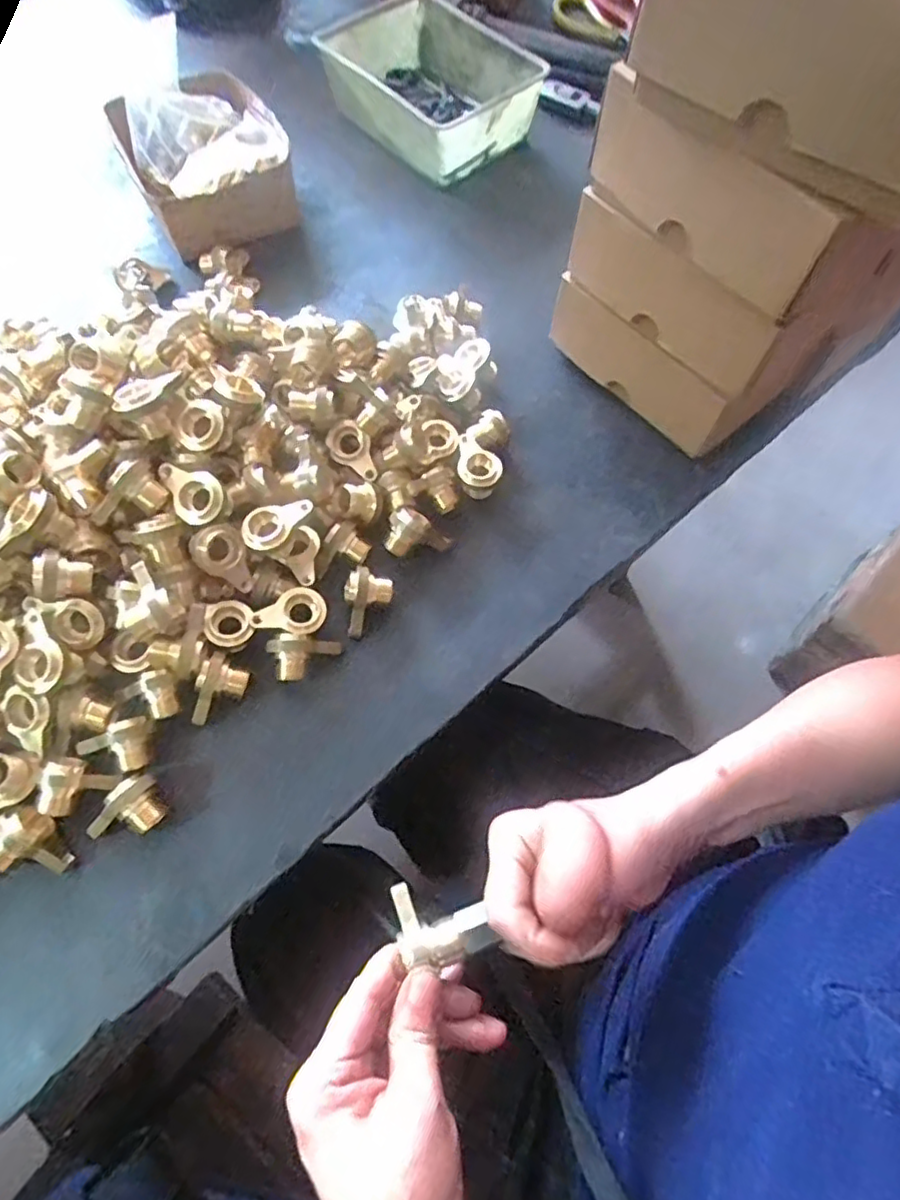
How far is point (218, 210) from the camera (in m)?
0.543
